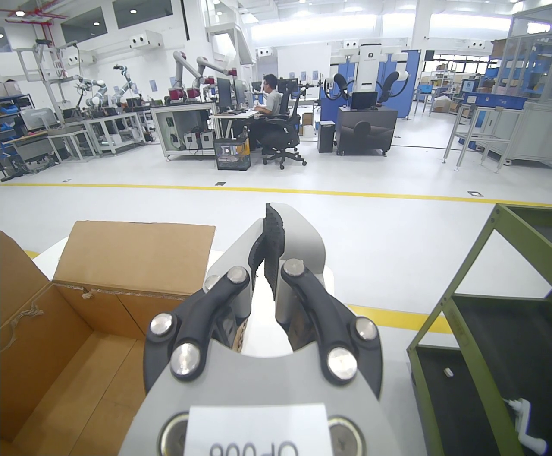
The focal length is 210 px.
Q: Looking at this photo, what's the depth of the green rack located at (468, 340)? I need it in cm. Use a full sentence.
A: Along the camera's viewing axis, the green rack located at (468, 340) is 50.0 centimetres out.
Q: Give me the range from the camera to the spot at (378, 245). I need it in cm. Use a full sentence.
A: Relative to the camera, the spot at (378, 245) sits at a depth of 151.2 centimetres.
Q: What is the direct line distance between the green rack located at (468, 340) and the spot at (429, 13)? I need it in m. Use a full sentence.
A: The straight-line distance between the green rack located at (468, 340) and the spot at (429, 13) is 7.348 metres.
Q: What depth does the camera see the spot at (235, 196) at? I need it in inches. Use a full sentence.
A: The spot at (235, 196) lies at roughly 90.0 inches from the camera.
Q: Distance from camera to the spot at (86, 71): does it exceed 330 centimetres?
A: Yes
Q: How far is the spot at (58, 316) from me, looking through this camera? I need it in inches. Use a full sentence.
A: The estimated depth of the spot at (58, 316) from the camera is 14.1 inches.
